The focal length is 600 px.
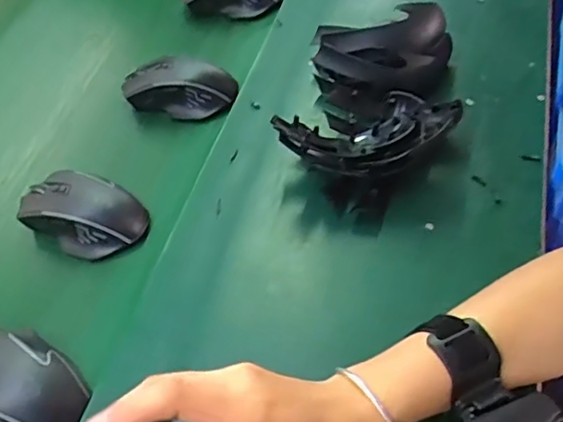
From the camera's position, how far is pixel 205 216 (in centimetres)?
52.7

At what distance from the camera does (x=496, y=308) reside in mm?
373

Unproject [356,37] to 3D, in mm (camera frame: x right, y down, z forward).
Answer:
(69, -161, 561)

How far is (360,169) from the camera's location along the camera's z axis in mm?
488

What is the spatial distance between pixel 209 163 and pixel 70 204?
0.410 ft

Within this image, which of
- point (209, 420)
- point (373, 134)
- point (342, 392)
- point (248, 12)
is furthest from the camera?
point (248, 12)

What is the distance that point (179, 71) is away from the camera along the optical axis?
2.015 ft

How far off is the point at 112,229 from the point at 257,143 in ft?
0.51

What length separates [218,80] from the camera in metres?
0.62

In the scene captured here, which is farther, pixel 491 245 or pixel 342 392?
pixel 491 245

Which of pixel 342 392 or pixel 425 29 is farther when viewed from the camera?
pixel 425 29

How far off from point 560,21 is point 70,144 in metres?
0.55

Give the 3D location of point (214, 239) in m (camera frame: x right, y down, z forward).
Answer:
(-0.058, 0.025, 0.519)

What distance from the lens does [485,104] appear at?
56.3cm

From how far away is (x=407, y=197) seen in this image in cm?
49.8

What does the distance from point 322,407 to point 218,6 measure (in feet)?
1.78

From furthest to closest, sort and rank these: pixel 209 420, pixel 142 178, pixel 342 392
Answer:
pixel 142 178 > pixel 342 392 > pixel 209 420

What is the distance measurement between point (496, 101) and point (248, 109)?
23.7 centimetres

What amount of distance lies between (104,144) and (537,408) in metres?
0.43

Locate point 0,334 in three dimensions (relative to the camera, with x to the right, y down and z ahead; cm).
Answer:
(-20.4, 9.0, 43.6)

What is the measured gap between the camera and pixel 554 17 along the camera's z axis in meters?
0.70

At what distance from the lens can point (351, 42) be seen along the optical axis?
0.56 meters

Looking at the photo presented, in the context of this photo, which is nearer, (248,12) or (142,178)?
(142,178)
